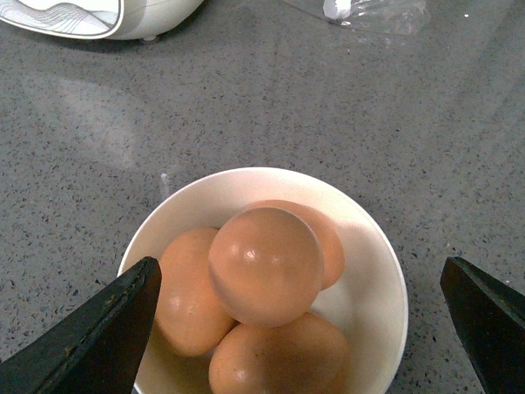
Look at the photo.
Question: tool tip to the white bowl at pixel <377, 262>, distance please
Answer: 7 centimeters.

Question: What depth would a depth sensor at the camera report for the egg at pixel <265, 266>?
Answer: 11 centimeters.

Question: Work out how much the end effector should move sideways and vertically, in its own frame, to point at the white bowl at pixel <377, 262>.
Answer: Right by 4 centimeters / down by 4 centimeters.

